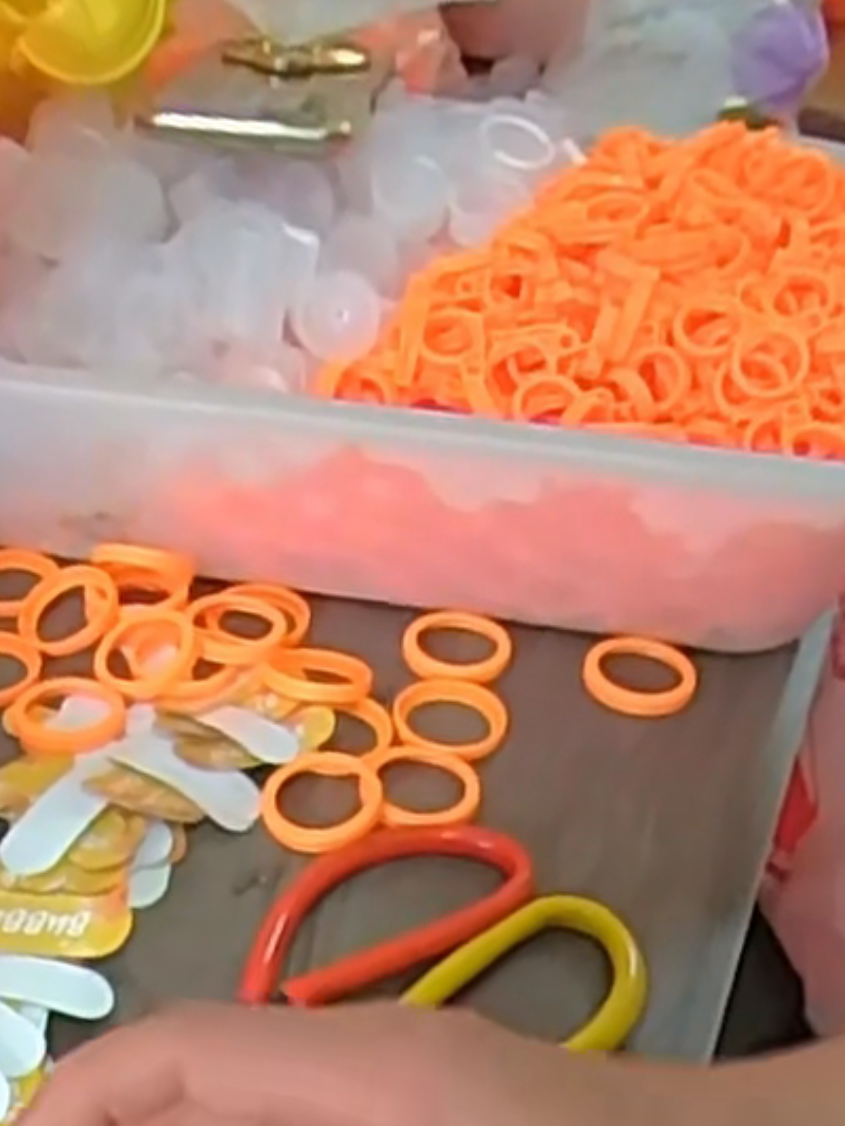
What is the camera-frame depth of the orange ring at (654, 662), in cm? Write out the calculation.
Opposite edges: (581, 677), (697, 677)
True size across the line of sight ≈ 3.8 cm
Size in pixels = 697 − 581 = 116 px
Focal length ≈ 1470 px
Distance = focal length × true size / size in pixels = 1470 × 3.8 / 116 = 48.2 cm
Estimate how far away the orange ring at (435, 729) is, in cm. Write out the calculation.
Opposite edges: (391, 704), (507, 730)
True size across the line of sight ≈ 3.7 cm
Size in pixels = √((507 − 391)² + (730 − 704)²) = 119 px
Distance = focal length × true size / size in pixels = 1470 × 3.7 / 119 = 45.7 cm
